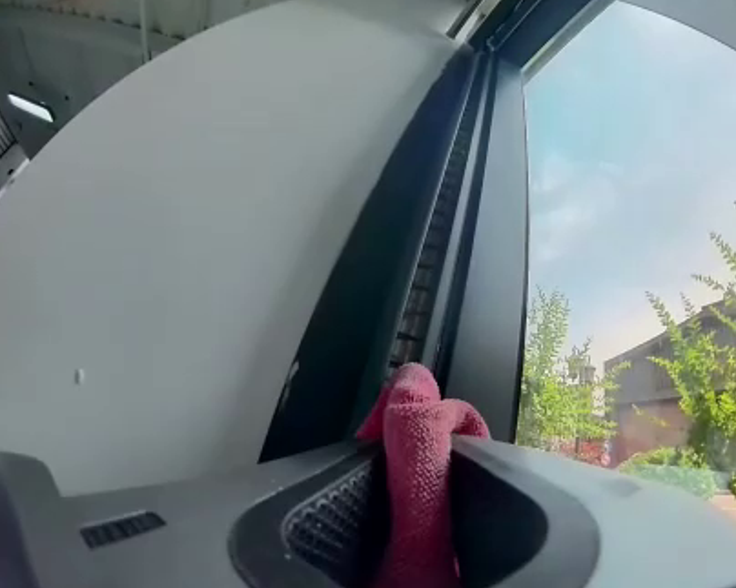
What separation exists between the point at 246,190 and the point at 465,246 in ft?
0.483

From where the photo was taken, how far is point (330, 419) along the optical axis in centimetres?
13.6

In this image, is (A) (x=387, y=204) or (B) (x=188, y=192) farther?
(A) (x=387, y=204)

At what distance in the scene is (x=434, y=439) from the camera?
3.16 inches

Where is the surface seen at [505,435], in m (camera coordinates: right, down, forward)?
(0.075, 0.081, 0.130)

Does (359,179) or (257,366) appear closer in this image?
(257,366)

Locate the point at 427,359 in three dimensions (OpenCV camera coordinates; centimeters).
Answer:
(2.8, 3.2, 12.7)

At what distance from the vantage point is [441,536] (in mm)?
72

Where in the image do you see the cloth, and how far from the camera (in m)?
(407,548), 0.073 m

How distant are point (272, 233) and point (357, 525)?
15.8 centimetres

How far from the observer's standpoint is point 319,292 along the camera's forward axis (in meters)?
0.169

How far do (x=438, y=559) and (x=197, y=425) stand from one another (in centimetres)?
12.4

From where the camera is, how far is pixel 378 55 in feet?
0.973

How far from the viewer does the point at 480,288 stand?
0.513 feet

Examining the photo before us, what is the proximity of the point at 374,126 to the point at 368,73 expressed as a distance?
100mm

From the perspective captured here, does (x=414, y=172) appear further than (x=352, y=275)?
Yes

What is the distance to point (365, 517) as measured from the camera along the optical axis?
0.079 m

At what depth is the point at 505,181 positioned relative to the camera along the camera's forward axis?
0.209 meters
